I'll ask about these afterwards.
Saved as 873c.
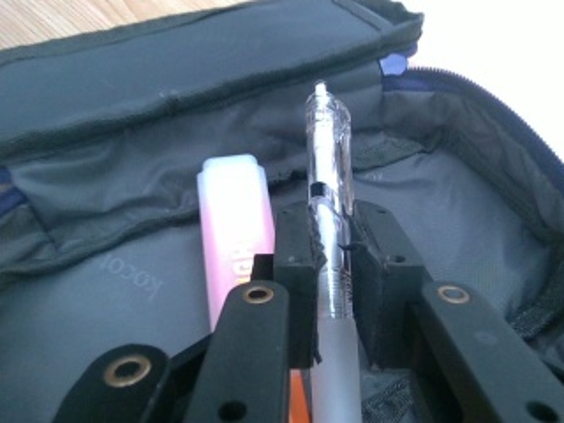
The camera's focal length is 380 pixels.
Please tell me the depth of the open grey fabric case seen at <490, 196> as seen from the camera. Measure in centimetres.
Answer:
approximately 16.4 cm
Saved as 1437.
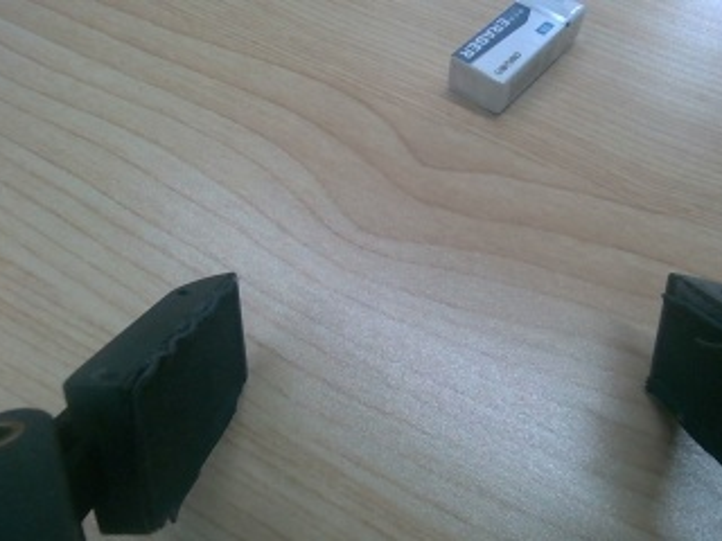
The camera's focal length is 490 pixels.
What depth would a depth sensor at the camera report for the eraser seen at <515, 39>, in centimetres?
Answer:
approximately 12.6 cm
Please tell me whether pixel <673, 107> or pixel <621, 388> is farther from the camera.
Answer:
pixel <673, 107>
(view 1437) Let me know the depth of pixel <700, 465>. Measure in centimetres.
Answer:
approximately 8.5 cm
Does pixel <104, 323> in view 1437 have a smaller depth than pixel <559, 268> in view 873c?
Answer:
yes
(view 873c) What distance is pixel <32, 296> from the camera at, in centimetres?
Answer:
approximately 13.5 cm
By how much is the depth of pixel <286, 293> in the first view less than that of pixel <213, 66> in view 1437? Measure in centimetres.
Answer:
7.8 cm
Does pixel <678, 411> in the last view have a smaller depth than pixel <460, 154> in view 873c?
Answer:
yes
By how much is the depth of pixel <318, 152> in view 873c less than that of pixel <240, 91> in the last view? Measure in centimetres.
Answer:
4.0 cm
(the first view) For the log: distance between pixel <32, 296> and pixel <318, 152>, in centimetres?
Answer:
approximately 11.1 cm
